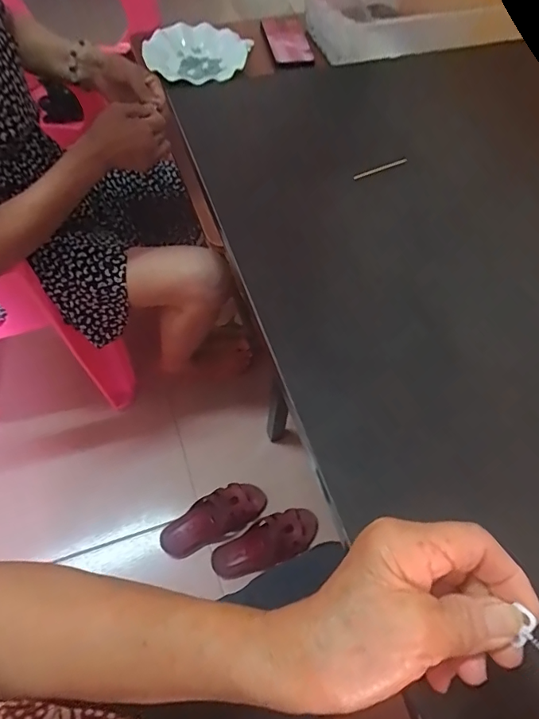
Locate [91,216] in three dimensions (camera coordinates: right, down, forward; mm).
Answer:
(-337, -271, 913)

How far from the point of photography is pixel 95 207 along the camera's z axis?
92.5cm

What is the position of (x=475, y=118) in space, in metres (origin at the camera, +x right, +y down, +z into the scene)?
(0.217, -0.254, 0.507)

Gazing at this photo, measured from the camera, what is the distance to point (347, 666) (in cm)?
19.7

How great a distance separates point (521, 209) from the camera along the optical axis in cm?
49.0

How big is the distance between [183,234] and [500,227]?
0.663 metres

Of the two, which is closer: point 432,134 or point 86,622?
point 86,622

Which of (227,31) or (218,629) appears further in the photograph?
(227,31)

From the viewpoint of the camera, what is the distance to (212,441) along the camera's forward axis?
112.3 centimetres

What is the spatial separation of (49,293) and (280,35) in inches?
28.39

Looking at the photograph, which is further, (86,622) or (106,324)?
(106,324)

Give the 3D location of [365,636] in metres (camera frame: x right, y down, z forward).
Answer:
(0.040, 0.114, 0.198)

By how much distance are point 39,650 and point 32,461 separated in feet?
3.349

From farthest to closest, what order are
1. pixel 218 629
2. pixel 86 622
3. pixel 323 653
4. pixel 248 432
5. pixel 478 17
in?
1. pixel 248 432
2. pixel 478 17
3. pixel 86 622
4. pixel 218 629
5. pixel 323 653

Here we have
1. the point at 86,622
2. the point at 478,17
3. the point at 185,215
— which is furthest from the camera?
the point at 185,215

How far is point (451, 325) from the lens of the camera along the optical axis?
0.507 m

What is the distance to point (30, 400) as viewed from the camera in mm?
1150

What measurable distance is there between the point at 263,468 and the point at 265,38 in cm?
92.8

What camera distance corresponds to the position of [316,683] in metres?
0.199

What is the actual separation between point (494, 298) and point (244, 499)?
684 millimetres

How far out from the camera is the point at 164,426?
1123 mm

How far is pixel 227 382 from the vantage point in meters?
1.115

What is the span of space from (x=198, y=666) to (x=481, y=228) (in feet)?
1.468
